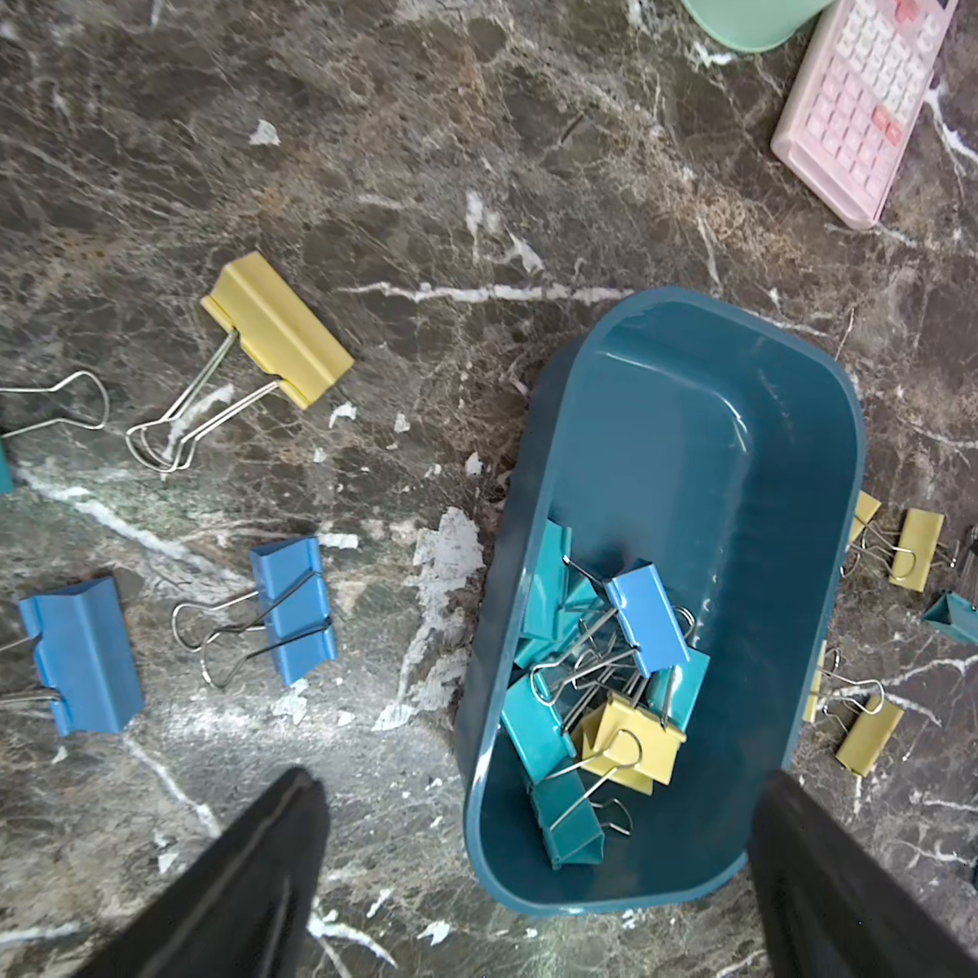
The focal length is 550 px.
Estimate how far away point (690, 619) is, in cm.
30.3
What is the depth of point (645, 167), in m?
0.271
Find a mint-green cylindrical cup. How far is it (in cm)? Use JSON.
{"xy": [761, 35], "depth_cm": 27.6}
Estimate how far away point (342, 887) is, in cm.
25.7
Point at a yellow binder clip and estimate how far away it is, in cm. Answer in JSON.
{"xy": [256, 307], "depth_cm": 19.5}
